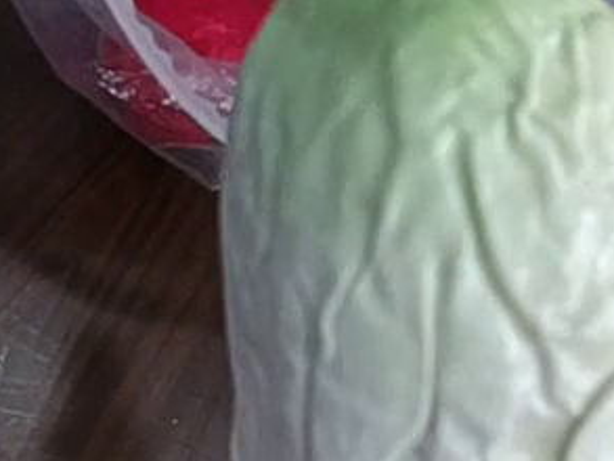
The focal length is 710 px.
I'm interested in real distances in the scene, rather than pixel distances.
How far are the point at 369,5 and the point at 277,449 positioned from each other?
0.121ft

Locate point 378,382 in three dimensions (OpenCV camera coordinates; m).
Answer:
(0.005, 0.011, 0.052)

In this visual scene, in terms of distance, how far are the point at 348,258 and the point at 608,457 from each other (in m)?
0.026

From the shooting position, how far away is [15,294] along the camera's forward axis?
292 millimetres

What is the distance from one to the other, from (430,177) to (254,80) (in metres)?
0.018

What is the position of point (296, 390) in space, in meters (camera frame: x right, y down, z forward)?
(-0.001, 0.013, 0.055)

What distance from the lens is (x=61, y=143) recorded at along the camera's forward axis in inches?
12.74

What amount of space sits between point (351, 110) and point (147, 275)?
0.282 m

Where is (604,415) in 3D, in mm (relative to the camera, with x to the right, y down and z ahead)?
(23, 14, 50)

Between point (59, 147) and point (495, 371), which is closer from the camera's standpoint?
point (495, 371)

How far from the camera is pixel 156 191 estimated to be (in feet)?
1.104

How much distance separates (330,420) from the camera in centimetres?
5.4

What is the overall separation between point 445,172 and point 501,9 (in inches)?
0.52

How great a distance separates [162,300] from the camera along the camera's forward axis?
1.046 feet

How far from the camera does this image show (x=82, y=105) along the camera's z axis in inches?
13.19

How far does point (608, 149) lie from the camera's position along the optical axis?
49 millimetres

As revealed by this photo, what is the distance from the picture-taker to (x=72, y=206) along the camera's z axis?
0.316 meters

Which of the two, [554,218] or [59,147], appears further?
[59,147]

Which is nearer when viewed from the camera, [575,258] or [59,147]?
[575,258]

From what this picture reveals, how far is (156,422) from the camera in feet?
0.979
